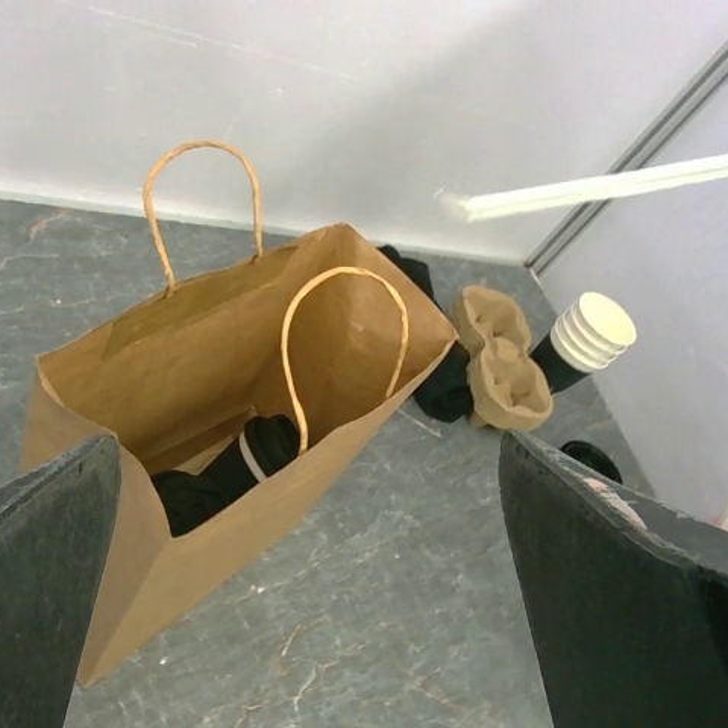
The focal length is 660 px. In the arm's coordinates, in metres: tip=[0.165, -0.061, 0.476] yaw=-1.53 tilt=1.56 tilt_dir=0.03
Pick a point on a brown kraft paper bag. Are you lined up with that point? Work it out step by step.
Brown kraft paper bag: pixel (173, 372)
Spot straight below the gripper: below the picture
Error right in the picture ≈ 0.005 m
Error up in the picture ≈ 0.218 m
Picture right, in the arm's axes = (cos(yaw), sin(yaw)) = (cos(-1.53), sin(-1.53)) = (0.041, -0.999)
Picture up, in the arm's axes = (-sin(yaw), cos(yaw)) = (0.999, 0.041)
Move = error right · picture right + error up · picture up = 0.005 · (0.041, -0.999) + 0.218 · (0.999, 0.041) = (0.218, 0.004) m
New position = tip + move = (0.165, -0.061) + (0.218, 0.004) = (0.383, -0.057) m
Length of the move = √(0.218² + 0.004²) = 0.218 m
Lined up (within 0.02 m)? 0.218 ≥ 0.02, so no
